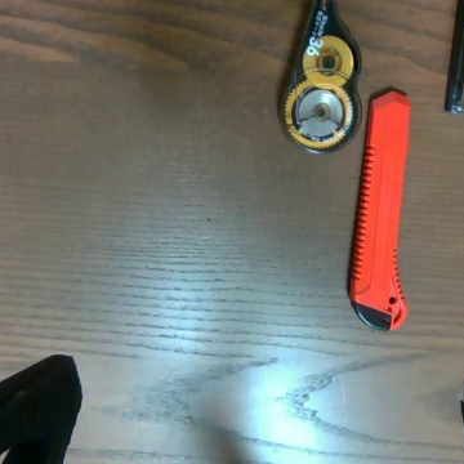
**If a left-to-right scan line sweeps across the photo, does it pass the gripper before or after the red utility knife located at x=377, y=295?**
Before

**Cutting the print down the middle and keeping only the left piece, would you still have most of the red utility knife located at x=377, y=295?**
No

